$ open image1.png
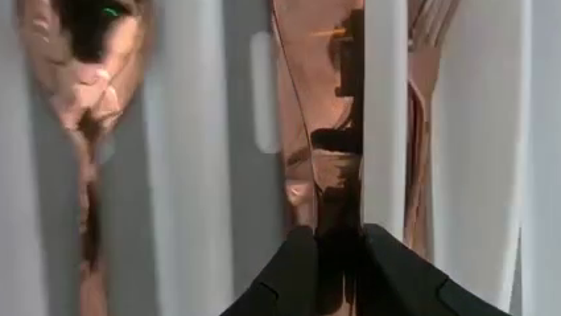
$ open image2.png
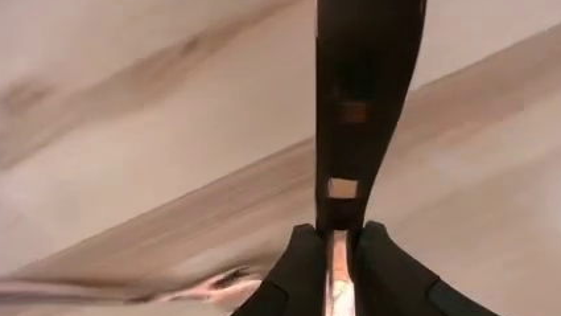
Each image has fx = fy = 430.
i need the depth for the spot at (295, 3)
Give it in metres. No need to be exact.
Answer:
0.13
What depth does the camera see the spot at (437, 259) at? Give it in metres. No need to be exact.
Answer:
0.17
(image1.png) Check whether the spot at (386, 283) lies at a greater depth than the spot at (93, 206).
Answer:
no
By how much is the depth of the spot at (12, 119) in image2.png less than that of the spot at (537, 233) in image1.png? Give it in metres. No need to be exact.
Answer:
0.07
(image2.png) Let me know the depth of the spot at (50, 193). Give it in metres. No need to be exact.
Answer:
0.15
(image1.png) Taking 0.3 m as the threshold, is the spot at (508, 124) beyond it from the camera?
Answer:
no
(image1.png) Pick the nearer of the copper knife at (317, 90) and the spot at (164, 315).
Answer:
copper knife at (317, 90)
